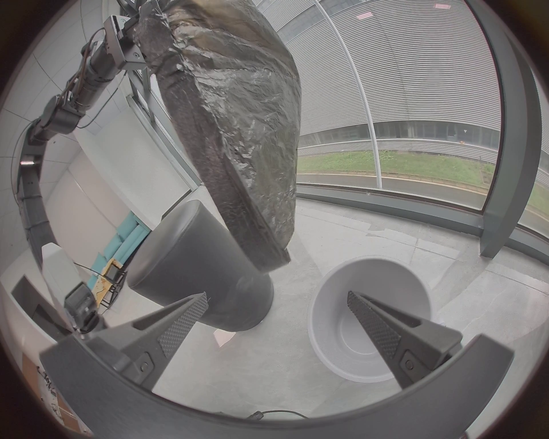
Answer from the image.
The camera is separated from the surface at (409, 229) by 0.44 m.
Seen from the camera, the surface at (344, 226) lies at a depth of 0.62 m.
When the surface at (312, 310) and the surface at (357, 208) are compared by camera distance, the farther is the surface at (357, 208).
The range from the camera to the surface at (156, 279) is 0.25 m.
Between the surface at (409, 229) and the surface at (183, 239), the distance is 0.73 m.
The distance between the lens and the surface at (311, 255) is 0.61 m.
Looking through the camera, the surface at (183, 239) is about 0.29 m away.
